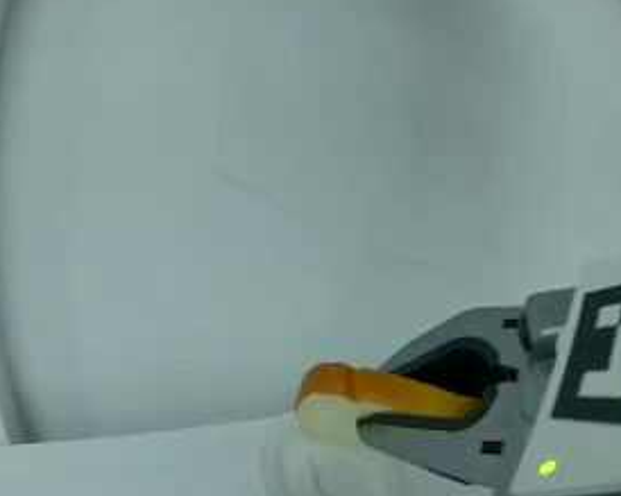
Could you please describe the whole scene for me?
A grey gripper at the lower right is holding what looks like a slice of bread, possibly a toy, with an orange-brown crust and a pale face. Behind it is a large, plain, pale grey-white surface with a few faint marks. Part of a black-and-white printed marker and a small yellow-green spot can be seen at the right edge.
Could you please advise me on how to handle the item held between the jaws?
Grip it gently, without squeezing hard.
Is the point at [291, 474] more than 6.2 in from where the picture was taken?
yep
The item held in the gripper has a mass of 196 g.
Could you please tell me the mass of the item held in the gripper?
196 g
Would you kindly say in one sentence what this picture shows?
It shows a gripper holding a bread-like item in front of a plain, pale surface.
